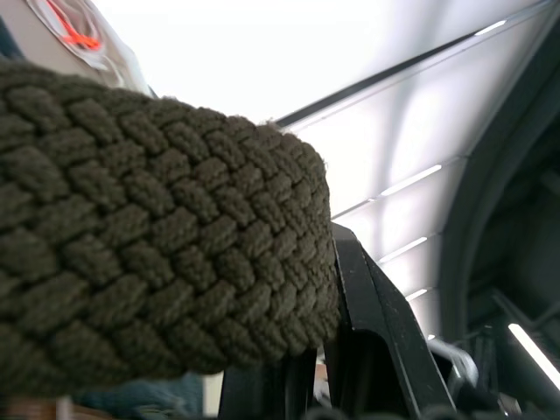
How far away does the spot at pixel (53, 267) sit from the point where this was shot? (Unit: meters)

I'd say 0.044 m.

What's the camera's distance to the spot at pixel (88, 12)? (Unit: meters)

It's about 0.575 m away.

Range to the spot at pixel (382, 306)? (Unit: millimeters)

65 mm from the camera.

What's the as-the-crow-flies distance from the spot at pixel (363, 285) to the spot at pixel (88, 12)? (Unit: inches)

~27.2 in

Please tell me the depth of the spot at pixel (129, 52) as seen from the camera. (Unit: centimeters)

About 66.5 cm from the camera.

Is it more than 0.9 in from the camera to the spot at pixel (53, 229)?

yes

